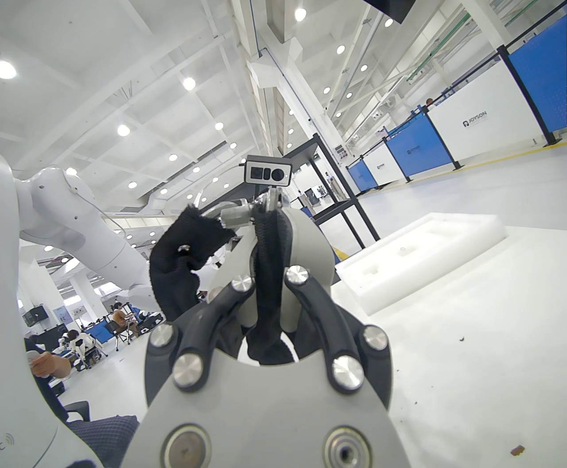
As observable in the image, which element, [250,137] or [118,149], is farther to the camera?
[250,137]

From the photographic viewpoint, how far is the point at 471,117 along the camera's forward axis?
97.19 inches

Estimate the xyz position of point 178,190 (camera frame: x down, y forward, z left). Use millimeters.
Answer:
(-1212, 6862, 3063)

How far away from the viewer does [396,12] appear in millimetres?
2413

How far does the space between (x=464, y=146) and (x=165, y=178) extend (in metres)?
6.868

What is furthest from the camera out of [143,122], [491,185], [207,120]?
[207,120]

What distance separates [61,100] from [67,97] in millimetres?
100

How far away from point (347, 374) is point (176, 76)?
5026 mm

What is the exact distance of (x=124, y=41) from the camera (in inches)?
108.80

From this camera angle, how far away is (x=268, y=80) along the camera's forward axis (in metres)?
4.221

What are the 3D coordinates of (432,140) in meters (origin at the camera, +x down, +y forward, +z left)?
(-1.397, 3.190, -2.551)

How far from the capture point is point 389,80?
18.034 ft

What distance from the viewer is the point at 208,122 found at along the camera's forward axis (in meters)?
5.275

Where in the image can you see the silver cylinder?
[237,215]

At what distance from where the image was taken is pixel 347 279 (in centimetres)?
48.1

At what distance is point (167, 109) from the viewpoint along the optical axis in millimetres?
4295

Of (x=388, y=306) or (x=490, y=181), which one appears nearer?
(x=388, y=306)

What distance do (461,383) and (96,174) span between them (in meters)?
6.418
